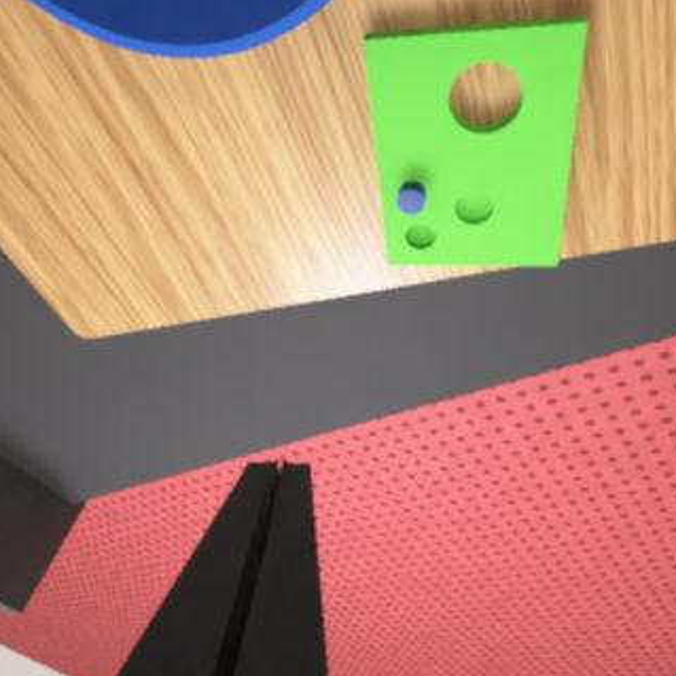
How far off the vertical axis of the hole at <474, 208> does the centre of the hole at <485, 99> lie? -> 0.055 meters
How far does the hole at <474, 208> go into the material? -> 0.005 meters
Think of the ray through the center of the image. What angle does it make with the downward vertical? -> 46°
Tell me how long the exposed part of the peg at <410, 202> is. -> 0.009 meters
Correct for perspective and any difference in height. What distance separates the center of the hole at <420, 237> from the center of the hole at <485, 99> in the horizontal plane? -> 0.079 meters
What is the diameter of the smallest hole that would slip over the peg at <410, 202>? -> 0.014 meters
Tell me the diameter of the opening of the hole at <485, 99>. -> 0.032 meters
